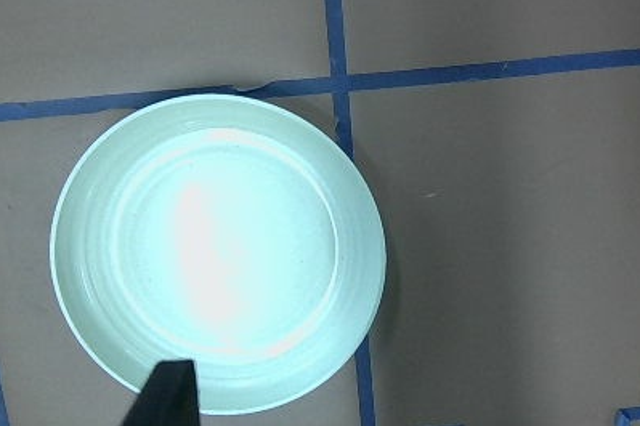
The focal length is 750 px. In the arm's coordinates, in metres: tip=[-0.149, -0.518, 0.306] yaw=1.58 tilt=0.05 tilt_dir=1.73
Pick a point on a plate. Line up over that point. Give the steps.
Plate: at (217, 229)
Spot straight below the gripper: (371, 160)
Offset right in the picture ≈ -0.095 m
Offset up in the picture ≈ -0.040 m
Picture right, in the arm's axes = (cos(yaw), sin(yaw)) = (cos(1.58), sin(1.58)) = (-0.009, 1.000)
Picture up, in the arm's axes = (-sin(yaw), cos(yaw)) = (-1.000, -0.009)
Move = offset right * picture right + offset up * picture up = -0.095 * (-0.009, 1.000) + (-0.040) * (-1.000, -0.009) = (0.041, -0.095) m
New position = tip + move = (-0.149, -0.518) + (0.041, -0.095) = (-0.108, -0.613) m
Length of the move = sqrt(0.041^2 + (-0.095)^2) = 0.103 m
Lined up before moving (within 0.02 m)? 0.103 >= 0.02, so no
